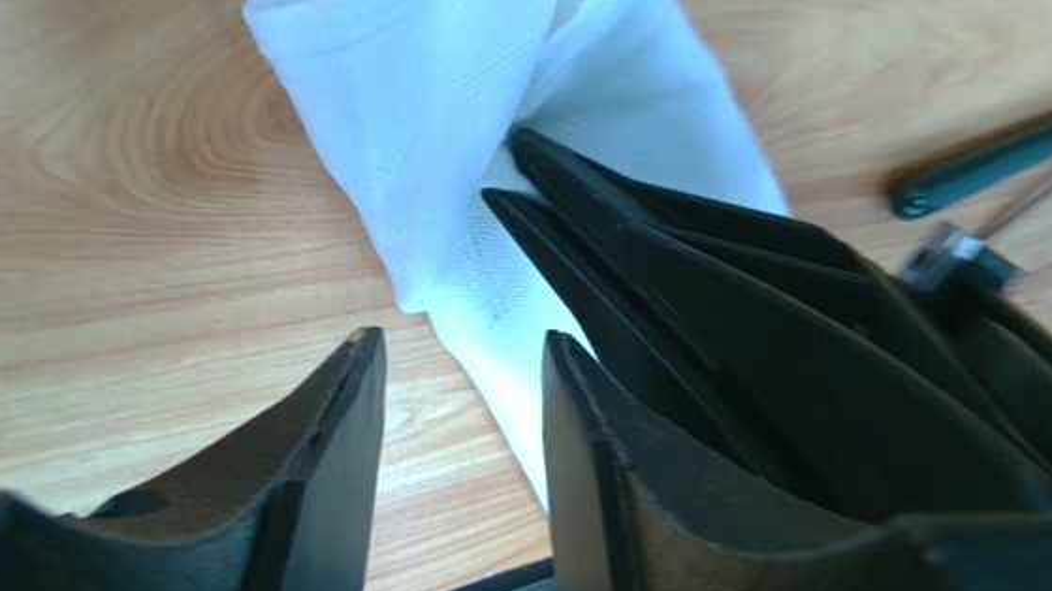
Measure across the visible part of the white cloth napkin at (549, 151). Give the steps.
True span: about 9.0 cm
Endpoints: (375, 247), (715, 61)
Span in pixels = sqrt((715 - 375)^2 + (247 - 61)^2) = 388 px
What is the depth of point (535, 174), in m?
0.175
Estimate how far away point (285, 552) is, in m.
0.070
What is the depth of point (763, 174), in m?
0.209
